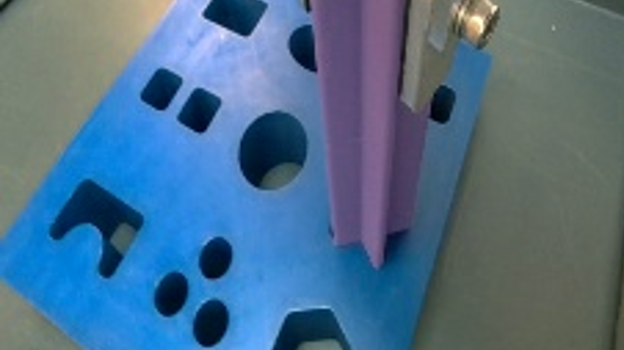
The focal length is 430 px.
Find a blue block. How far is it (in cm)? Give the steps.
Position in the image: (156, 243)
Opposite edges: (75, 141), (422, 290)
Size in pixels = sqrt((422 - 75)**2 + (290 - 141)**2) = 378 px
Physical size ~ 22.7 cm
Distance from the camera = focal length * physical size / size in pixels = 430 * 22.7 / 378 = 25.8 cm
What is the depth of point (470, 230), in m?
0.292
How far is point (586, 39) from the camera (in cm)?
36.0
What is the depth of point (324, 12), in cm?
12.9
